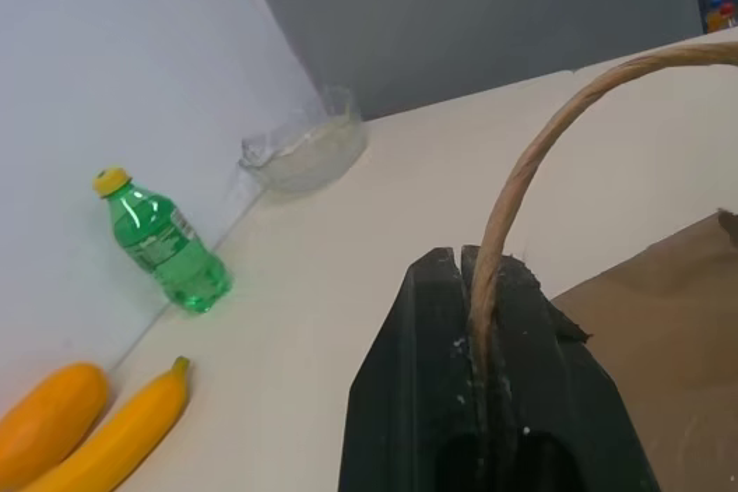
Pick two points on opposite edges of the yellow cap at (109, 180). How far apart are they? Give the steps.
True span ≈ 2.9 cm
Edges: (95, 191), (122, 170)
Apparent span = sqrt((122 - 95)^2 + (191 - 170)^2) = 34 px
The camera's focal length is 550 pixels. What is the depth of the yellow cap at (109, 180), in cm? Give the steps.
Depth = focal length * true span / apparent span = 550 * 2.9 / 34 = 46.9 cm
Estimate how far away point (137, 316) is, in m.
0.571
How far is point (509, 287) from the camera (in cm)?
7.5
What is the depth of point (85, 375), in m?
0.475
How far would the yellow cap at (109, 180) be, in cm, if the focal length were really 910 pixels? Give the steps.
Depth = focal length * true span / apparent span = 910 * 2.9 / 34 = 77.6 cm
